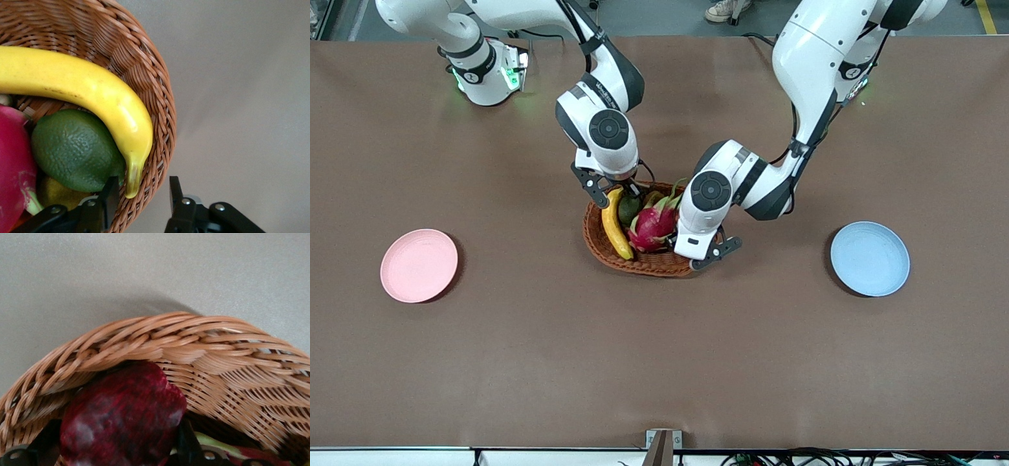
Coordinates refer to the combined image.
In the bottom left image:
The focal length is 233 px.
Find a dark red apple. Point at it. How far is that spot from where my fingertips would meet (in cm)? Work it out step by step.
Where the fingertips would meet: at (119, 436), depth: about 16.4 cm
Dark red apple: at (120, 431), depth: about 12.2 cm
Ahead = object depth - fingertip depth = 12.2 - 16.4 = -4.2 cm
Right of the fingertips: about 0.3 cm
Down from the fingertips: about -1.9 cm
Distance = sqrt(ahead^2 + right^2 + down^2) = sqrt((-4.2)^2 + 0.3^2 + (-1.9)^2) = 4.6 cm
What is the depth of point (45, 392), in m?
0.12
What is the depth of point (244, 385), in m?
0.16
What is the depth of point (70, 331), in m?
0.18
